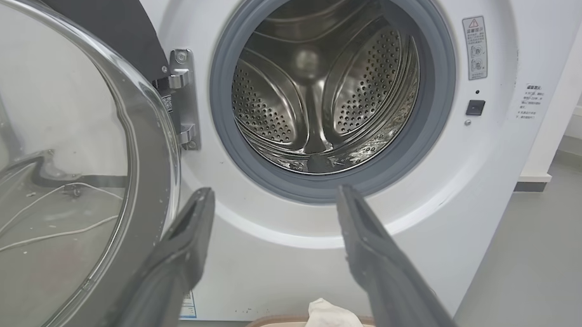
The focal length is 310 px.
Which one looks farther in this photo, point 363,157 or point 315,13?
point 315,13

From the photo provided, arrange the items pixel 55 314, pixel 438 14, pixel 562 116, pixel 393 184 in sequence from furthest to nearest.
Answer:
pixel 562 116, pixel 393 184, pixel 438 14, pixel 55 314

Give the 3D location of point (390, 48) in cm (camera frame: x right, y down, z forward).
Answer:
(22.9, -26.8, 74.2)

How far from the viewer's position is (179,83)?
40.4 centimetres

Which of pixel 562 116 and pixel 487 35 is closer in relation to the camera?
pixel 487 35

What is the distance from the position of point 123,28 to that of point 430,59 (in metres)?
0.371

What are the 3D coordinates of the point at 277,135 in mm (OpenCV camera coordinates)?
(-39, -74, 853)

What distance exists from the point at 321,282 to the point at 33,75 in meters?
0.519

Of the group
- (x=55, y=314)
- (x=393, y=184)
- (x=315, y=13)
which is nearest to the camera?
(x=55, y=314)

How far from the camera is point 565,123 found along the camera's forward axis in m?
1.123

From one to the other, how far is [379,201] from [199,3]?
1.278 ft

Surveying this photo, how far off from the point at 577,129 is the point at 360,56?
1420 mm

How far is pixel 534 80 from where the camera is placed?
417 mm

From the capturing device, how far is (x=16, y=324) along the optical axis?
25.1 cm

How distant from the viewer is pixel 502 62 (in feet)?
1.379

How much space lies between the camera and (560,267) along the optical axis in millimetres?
841

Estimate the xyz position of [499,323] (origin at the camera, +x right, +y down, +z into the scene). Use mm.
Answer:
(468, 360, 683)

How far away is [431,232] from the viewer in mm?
528

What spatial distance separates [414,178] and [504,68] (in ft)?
0.636

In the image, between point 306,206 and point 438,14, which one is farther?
point 306,206

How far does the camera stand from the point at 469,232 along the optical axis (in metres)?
0.532

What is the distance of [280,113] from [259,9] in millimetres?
446

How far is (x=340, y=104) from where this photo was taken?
2.702ft
